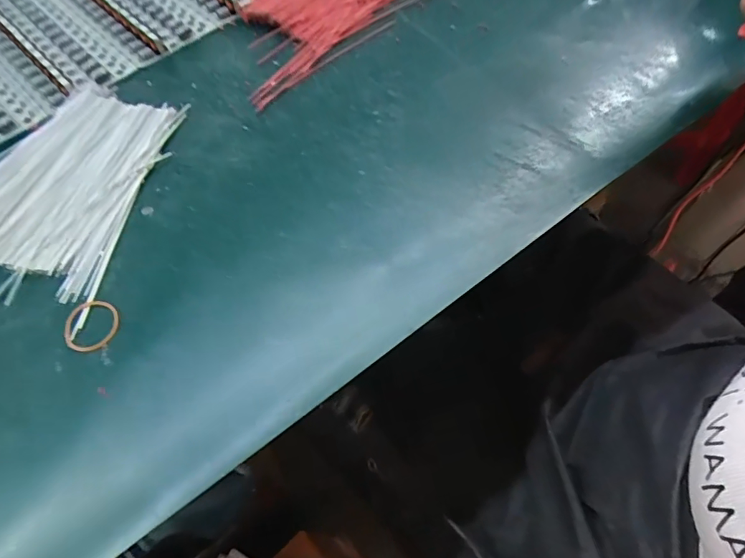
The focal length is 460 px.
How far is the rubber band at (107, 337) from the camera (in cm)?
26.3
